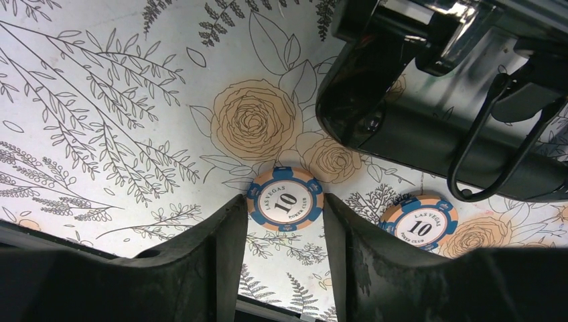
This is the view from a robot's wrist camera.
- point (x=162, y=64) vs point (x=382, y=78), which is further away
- point (x=162, y=64)
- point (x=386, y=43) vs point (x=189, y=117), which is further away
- point (x=189, y=117)
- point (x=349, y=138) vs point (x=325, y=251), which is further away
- point (x=325, y=251)
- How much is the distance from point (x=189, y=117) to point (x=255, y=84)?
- approximately 3.3 centimeters
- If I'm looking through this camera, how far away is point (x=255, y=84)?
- approximately 12.0 centimeters
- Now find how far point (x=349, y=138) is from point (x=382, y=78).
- approximately 3.1 centimeters
